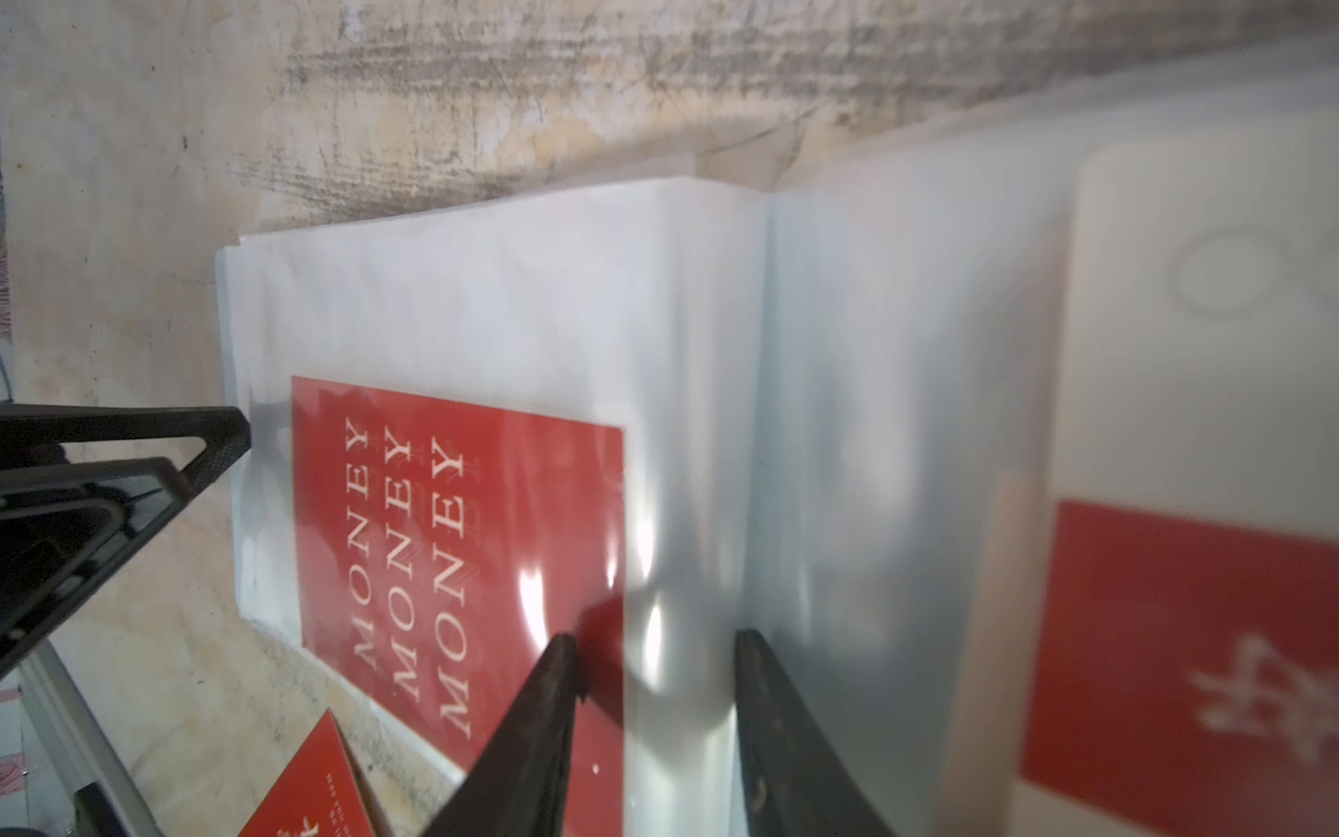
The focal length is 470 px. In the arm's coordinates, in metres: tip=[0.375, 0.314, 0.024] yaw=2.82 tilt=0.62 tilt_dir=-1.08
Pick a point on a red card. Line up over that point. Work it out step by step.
Red card: pixel (1183, 725)
Going straight down, the gripper lands at: (656, 668)
Error right in the image ≈ 0.078 m
Error up in the image ≈ 0.011 m (measured in the arm's xy plane; from this camera angle, the point appears below the landing spot)
Image right, in the arm's axes = (cos(yaw), sin(yaw)) = (cos(2.82), sin(2.82)) = (-0.949, 0.316)
Image up, in the arm's axes = (-sin(yaw), cos(yaw)) = (-0.316, -0.949)
Move = error right * image right + error up * image up = 0.078 * (-0.949, 0.316) + 0.011 * (-0.316, -0.949) = (-0.077, 0.014) m
Goal = tip + move = (0.375, 0.314) + (-0.077, 0.014) = (0.298, 0.328) m
Length of the move = sqrt((-0.077)^2 + 0.014^2) = 0.078 m
Lined up to begin with (within 0.02 m)? 0.078 >= 0.02, so no
